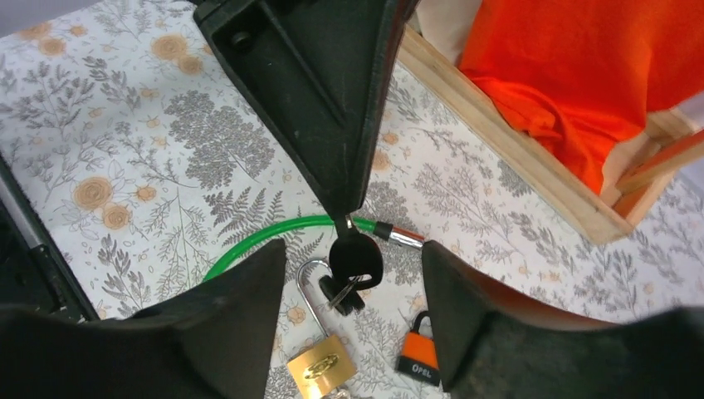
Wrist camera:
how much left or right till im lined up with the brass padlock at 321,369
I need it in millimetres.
32 mm left

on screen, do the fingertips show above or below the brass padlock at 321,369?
above

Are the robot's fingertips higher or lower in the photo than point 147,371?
higher

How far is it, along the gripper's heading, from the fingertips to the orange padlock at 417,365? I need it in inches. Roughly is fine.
around 1 in

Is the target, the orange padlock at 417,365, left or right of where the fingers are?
right

